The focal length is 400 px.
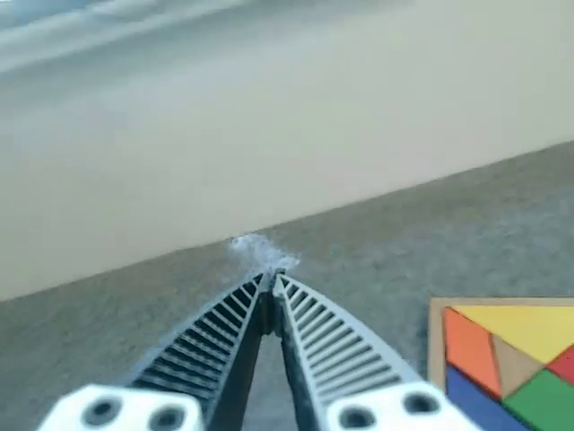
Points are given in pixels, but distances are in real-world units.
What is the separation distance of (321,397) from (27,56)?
52.7 cm

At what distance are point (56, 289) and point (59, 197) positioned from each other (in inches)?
6.90

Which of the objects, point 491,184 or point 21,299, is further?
point 21,299

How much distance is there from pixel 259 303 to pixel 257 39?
424mm

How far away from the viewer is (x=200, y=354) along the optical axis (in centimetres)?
9.3

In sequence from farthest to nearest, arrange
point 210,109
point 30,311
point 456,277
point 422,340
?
1. point 30,311
2. point 210,109
3. point 456,277
4. point 422,340

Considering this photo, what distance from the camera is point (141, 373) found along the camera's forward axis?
0.277ft

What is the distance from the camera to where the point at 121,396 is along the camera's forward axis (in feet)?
0.242

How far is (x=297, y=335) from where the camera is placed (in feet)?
0.315

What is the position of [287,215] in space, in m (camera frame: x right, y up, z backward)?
(0.001, 0.003, -0.599)

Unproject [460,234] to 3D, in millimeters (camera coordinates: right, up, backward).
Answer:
(193, -20, -452)

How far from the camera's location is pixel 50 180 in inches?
21.41

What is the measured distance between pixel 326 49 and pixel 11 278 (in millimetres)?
571

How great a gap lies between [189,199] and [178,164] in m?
0.055

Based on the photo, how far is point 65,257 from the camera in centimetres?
60.9

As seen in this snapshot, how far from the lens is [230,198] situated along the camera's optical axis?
0.580 metres

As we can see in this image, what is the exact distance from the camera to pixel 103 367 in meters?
0.456

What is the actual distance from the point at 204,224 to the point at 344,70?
0.289 m

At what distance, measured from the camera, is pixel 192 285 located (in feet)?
1.811

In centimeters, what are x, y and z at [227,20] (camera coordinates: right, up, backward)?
(-6.8, 22.2, -46.0)

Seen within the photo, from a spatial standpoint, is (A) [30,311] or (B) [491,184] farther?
(A) [30,311]

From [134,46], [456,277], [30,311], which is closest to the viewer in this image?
[456,277]
